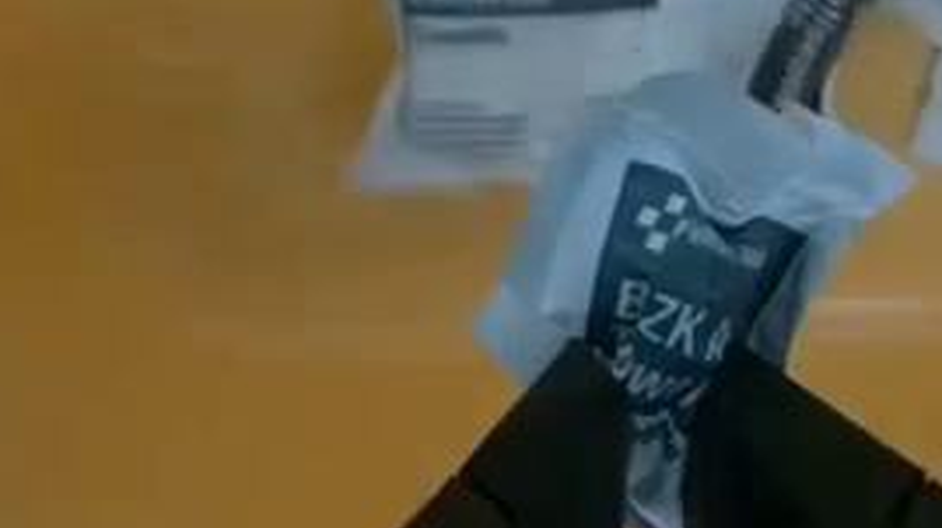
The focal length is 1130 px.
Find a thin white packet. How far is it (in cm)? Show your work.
Pixel: (712, 197)
Edges: (536, 201), (786, 355)
Size in pixels = √((786 − 536)² + (355 − 201)²) = 294 px
Real size ≈ 2.8 cm
Depth = focal length × real size ÷ size in pixels = 1130 × 2.8 ÷ 294 = 10.8 cm
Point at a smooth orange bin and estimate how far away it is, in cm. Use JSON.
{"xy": [103, 386], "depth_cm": 15.3}
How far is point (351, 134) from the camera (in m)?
0.158
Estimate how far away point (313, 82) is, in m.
0.155
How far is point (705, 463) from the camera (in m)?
0.089
